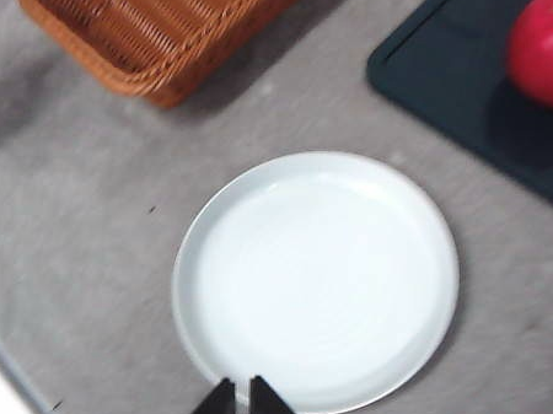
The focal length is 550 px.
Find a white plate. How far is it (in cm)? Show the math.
Pixel: (316, 275)
Edges: (180, 248), (451, 315)
Apparent size = sqrt((451 - 180)**2 + (315 - 248)**2) = 279 px
Physical size ~ 18.7 cm
Distance = focal length * physical size / apparent size = 550 * 18.7 / 279 = 36.9 cm
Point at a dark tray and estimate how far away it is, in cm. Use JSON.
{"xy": [441, 64], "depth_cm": 42.4}
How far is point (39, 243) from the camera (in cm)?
44.6
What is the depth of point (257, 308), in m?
0.38
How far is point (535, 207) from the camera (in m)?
0.37
